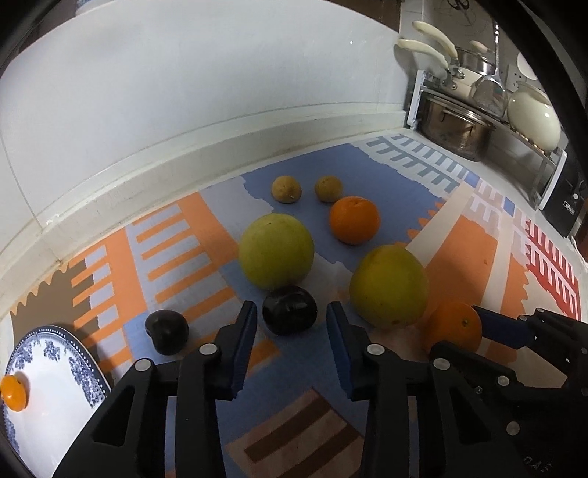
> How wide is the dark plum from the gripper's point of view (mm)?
Around 29 mm, I'd say.
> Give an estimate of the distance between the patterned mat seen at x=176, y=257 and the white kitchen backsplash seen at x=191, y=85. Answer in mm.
It comes to 177 mm.
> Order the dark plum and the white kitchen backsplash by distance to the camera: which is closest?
That would be the dark plum.
